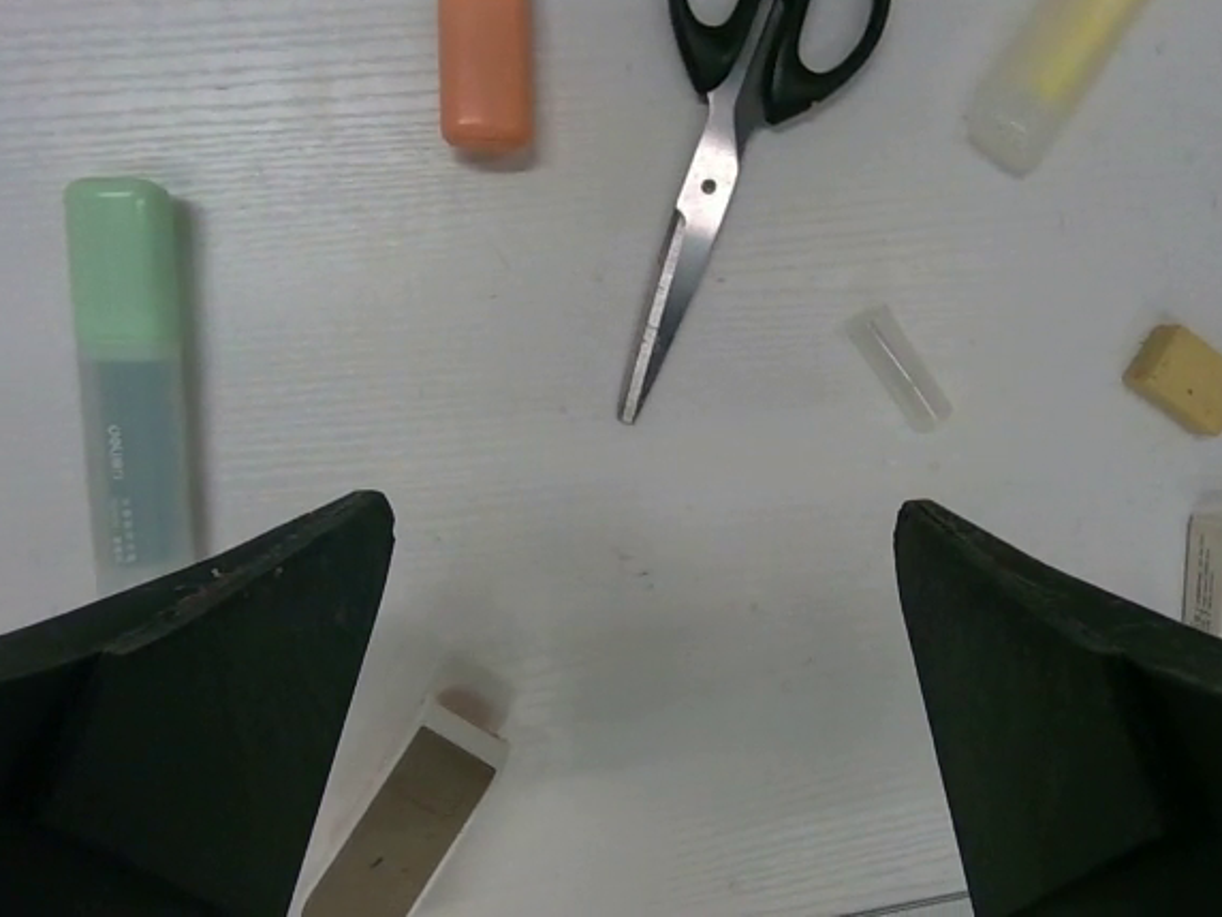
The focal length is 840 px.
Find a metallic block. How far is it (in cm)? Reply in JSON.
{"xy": [411, 821], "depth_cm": 21.0}
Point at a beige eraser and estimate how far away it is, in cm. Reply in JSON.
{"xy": [1186, 377], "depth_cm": 25.8}
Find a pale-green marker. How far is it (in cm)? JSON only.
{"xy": [127, 362], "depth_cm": 20.8}
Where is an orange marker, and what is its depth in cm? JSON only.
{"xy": [483, 41], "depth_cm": 21.4}
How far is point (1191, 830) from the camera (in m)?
0.065
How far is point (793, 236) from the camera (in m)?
0.247
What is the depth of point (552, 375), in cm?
23.9
